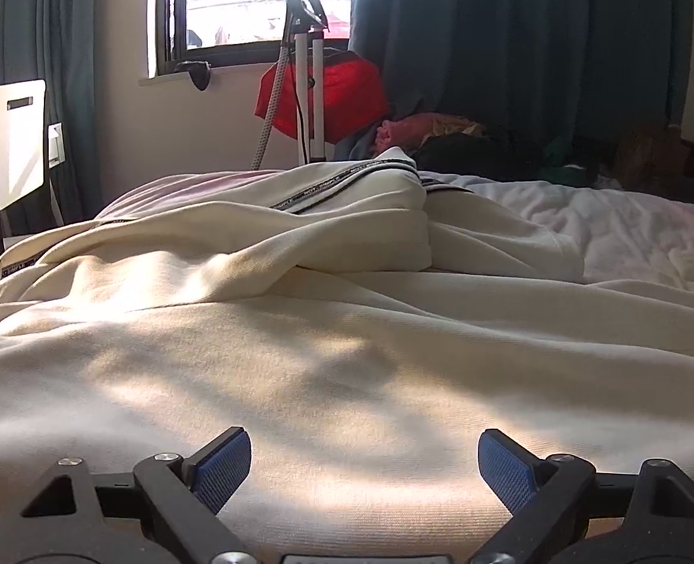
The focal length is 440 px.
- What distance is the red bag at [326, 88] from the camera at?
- About 127.1 centimetres
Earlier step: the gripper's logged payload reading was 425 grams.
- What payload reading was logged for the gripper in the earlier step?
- The logged payload reading was 425 grams.
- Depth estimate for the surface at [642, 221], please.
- About 60.7 centimetres
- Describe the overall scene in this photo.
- A cream garment with dark trim lies spread out and rumpled over a bed, with patches of sunlight falling across it. Behind it are a window, dark curtains, a bright red item and a pile of fabrics. The two jaws of a gripper reach in from the bottom edge.
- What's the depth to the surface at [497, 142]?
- About 117.1 centimetres
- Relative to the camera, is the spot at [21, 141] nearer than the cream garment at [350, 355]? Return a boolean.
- False
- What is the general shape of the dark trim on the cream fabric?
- Long, narrow strip
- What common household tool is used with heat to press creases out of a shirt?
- An iron
